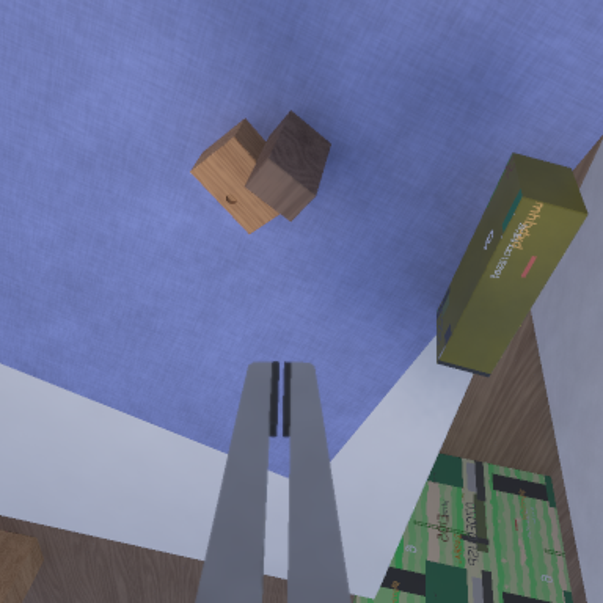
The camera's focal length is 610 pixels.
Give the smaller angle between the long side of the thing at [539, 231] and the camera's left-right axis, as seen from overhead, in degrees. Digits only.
78

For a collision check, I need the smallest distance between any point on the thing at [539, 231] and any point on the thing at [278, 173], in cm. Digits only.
12

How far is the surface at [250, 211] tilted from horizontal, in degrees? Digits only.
0

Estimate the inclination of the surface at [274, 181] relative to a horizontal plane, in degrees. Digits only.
0

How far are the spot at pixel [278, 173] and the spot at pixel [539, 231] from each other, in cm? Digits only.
16

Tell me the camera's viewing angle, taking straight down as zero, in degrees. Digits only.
40

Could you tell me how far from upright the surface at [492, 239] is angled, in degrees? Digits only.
1

